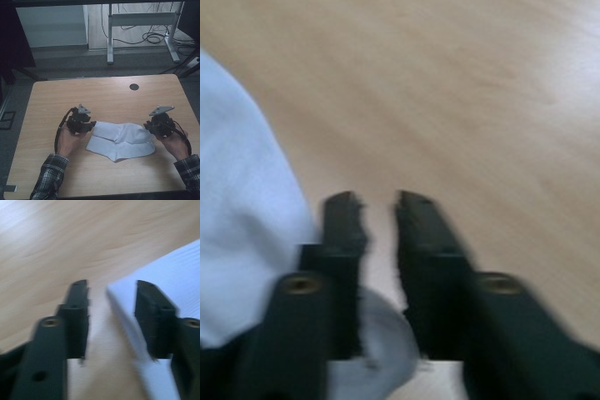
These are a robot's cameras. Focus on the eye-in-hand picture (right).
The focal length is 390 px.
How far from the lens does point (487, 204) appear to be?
0.187 meters

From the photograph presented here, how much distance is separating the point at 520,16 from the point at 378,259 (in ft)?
0.588

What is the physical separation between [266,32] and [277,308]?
191mm

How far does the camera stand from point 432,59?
0.219 metres

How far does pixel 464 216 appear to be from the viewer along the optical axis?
0.598 ft

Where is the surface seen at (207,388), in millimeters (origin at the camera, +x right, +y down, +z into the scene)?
(-27, 26, 50)

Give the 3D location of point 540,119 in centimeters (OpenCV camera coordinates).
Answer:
(7.3, -4.2, 21.5)

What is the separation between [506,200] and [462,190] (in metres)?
0.021

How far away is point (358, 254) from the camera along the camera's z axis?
0.253 feet

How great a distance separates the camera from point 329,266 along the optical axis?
74 mm

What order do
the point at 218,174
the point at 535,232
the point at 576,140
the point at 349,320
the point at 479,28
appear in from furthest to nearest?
the point at 479,28 > the point at 576,140 > the point at 535,232 > the point at 218,174 > the point at 349,320

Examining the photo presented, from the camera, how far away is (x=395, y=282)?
0.534ft

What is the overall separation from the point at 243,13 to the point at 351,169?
0.117 metres

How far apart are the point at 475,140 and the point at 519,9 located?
0.106 meters

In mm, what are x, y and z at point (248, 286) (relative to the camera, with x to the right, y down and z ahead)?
(-63, 36, 152)

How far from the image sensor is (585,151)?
0.695 feet

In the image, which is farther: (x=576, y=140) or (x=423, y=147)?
(x=576, y=140)

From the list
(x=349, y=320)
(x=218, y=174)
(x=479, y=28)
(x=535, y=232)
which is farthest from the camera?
(x=479, y=28)

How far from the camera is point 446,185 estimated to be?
0.615 ft

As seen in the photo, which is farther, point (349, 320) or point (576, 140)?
point (576, 140)

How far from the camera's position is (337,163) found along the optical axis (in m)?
0.180

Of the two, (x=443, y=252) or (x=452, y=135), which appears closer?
(x=443, y=252)

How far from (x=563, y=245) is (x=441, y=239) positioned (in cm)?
12.3
